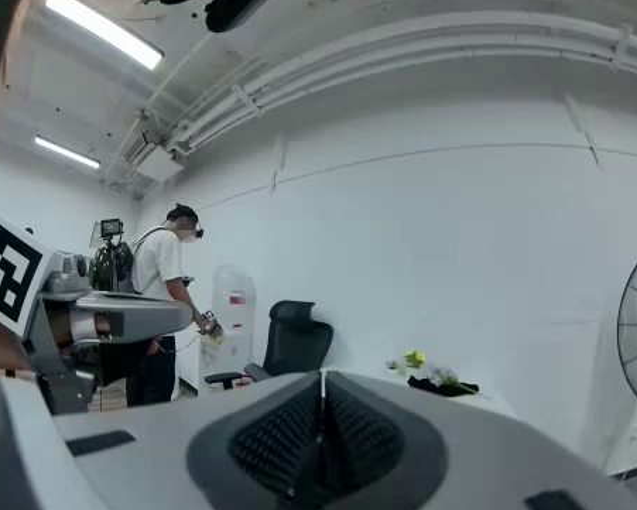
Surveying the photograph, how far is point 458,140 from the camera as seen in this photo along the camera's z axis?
3.956ft

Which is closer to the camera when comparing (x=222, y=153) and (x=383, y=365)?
(x=383, y=365)

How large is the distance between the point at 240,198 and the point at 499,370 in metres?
2.51

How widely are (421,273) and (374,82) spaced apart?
6.207 feet

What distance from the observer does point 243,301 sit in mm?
1644

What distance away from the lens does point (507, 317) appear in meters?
0.85

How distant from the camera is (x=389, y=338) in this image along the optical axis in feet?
3.72

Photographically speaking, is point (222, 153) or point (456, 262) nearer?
point (456, 262)

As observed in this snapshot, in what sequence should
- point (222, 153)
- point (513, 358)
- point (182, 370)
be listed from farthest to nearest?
point (222, 153) → point (182, 370) → point (513, 358)

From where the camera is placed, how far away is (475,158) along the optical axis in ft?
3.68

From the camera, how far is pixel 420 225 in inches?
47.63

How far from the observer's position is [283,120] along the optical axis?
2.19m

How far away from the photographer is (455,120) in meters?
1.25

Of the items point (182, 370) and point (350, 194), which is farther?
point (182, 370)

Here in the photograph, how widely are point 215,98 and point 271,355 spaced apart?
8.881 feet

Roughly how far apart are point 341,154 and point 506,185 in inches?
48.04

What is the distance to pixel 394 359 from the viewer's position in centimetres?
108.7

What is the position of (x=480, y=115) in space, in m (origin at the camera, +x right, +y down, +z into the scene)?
(1.178, -1.046, 1.161)

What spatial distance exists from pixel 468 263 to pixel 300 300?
3.637 ft

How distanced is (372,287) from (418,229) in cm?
45.7

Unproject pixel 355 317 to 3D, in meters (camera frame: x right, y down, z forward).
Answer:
(0.227, 0.387, 1.269)

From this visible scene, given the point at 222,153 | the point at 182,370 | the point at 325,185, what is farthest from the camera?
the point at 222,153

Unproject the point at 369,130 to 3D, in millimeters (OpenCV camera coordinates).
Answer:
(411, -1029, 1586)
